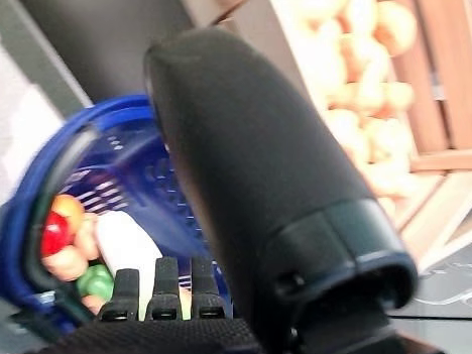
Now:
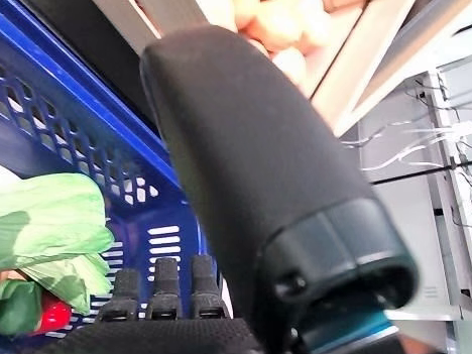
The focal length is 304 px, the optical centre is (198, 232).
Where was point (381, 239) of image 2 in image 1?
on the gripper
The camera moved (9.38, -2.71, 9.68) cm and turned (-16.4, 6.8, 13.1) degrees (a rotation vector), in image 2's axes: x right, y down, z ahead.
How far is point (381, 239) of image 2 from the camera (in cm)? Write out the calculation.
Same point in image 1: it moves with the camera, so can't triangulate
Depth: about 4.8 cm
